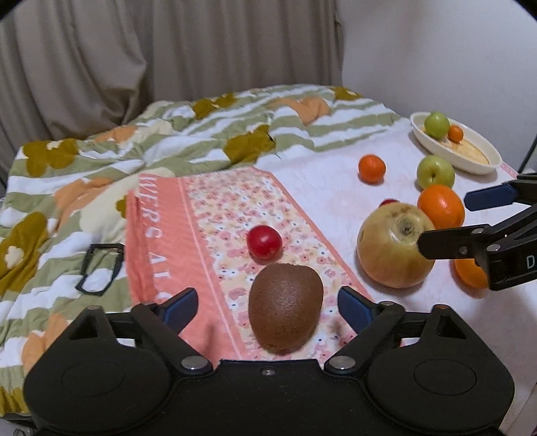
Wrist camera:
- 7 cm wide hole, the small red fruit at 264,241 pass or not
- Yes.
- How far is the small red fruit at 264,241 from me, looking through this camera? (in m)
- Approximately 0.217 m.
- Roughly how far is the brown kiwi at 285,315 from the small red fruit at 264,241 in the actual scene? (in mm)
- Approximately 77 mm.
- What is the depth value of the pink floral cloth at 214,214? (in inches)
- Approximately 10.7 in.
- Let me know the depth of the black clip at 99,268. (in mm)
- Approximately 475 mm.
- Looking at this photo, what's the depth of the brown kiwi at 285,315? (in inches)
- Approximately 6.2 in.
